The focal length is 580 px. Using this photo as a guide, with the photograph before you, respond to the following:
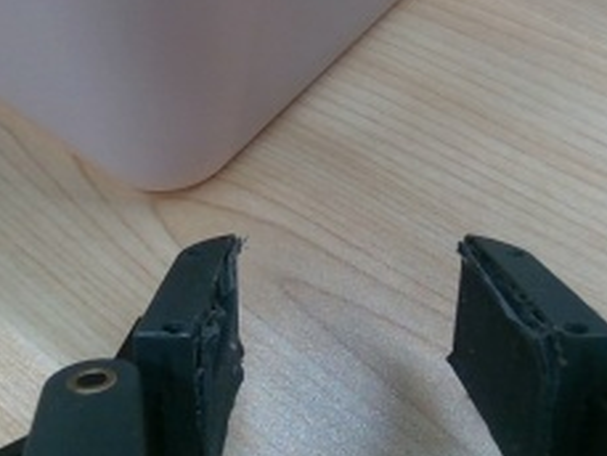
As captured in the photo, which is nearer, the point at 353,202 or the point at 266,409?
the point at 266,409

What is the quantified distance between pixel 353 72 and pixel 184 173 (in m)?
0.065

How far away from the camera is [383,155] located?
158 millimetres

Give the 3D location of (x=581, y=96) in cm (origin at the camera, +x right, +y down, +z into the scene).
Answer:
(8.4, -3.9, 17.4)

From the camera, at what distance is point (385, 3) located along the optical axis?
0.182m

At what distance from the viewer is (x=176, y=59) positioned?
115mm

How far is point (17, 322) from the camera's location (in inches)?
4.99

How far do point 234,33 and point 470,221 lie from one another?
7.7cm

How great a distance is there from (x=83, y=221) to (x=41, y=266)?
0.015 m

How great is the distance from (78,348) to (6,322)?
0.018m

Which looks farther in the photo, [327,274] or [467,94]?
[467,94]

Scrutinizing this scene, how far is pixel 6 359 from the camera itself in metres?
0.122

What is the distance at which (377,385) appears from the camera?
4.84 inches

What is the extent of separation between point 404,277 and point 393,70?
0.233 feet

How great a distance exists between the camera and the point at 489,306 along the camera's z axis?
86 millimetres

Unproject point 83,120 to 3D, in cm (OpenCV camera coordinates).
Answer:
(-4.7, -2.3, 12.4)

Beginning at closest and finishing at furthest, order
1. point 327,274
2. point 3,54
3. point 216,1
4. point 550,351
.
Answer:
1. point 550,351
2. point 216,1
3. point 3,54
4. point 327,274

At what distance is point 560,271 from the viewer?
5.53 inches

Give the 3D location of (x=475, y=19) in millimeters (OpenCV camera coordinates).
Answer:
(57, -69, 192)

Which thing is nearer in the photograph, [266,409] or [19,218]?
[266,409]

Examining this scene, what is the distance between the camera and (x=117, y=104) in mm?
122

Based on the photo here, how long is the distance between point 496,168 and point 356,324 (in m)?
0.062

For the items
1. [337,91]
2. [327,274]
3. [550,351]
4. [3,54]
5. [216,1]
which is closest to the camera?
[550,351]
